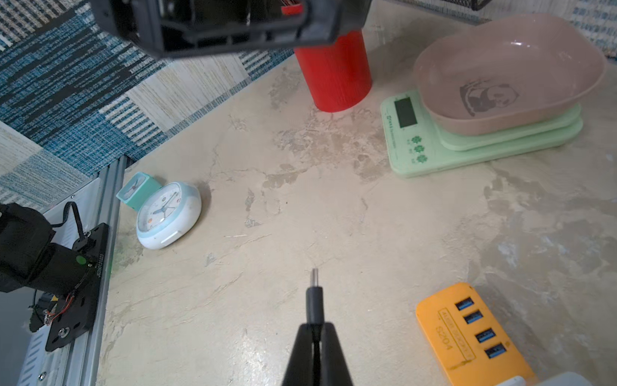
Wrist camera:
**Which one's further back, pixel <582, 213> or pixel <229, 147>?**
pixel <229, 147>

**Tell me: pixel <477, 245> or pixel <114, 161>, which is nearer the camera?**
pixel <477, 245>

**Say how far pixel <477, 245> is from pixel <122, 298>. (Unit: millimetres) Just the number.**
470

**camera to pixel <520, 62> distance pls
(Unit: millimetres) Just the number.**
276

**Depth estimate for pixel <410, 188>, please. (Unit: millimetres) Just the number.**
292

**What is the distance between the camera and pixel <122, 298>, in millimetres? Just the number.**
380

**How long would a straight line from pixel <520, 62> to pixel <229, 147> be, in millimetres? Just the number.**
448

